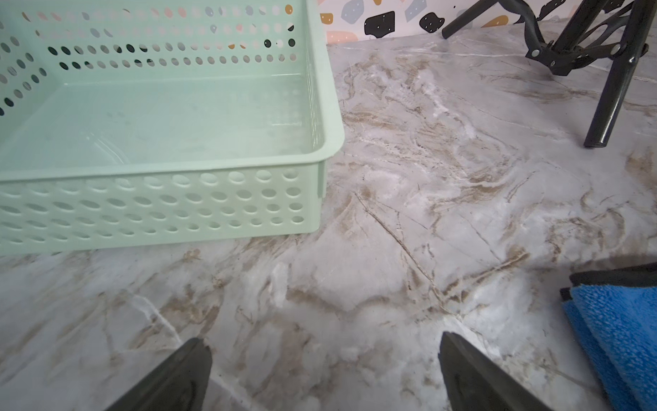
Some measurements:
- Compute the depth of the surface at x=67, y=289 in camera coordinates. (in centimetres) Format: JSON
- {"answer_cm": 15.6}
- How far is it from the surface at x=174, y=318 over to the surface at x=197, y=135 in centimetres? Format: JSON
- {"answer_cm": 16.8}
- how far away is the surface at x=389, y=378 from the camera in this shot
(in centimetres) Format: JSON
- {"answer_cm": 13.3}
- For this image, determine the depth of the surface at x=197, y=135. (in centimetres) Format: JSON
- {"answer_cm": 24.4}
- Compared with the surface at x=87, y=153, is the surface at x=468, y=401 closer to the camera? Format: JSON
- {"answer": true}
- Estimate the distance from the camera to the surface at x=174, y=318. (in centimetres) Format: JSON
- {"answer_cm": 14.8}
- Please give distance of the surface at x=67, y=289 from the surface at x=389, y=378. (in centimetres) Format: JSON
- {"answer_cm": 21.4}
